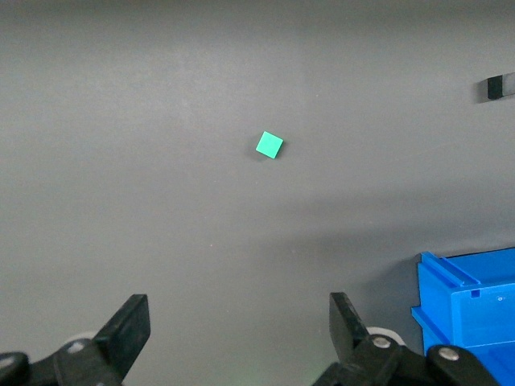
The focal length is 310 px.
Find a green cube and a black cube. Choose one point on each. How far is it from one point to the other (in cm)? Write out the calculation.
Green cube: pixel (269, 145), depth ≈ 54.5 cm
Black cube: pixel (499, 85), depth ≈ 51.3 cm
Difference in the image plane ≈ 39.1 cm
Depth difference = 54.5 - 51.3 = 3.2 cm
Straight-line distance = sqrt(difference in the image plane^2 + depth difference^2) = sqrt(39.1^2 + 3.2^2) = 39.2 cm
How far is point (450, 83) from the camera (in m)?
0.54
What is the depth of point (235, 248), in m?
0.61
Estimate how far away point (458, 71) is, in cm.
53.5
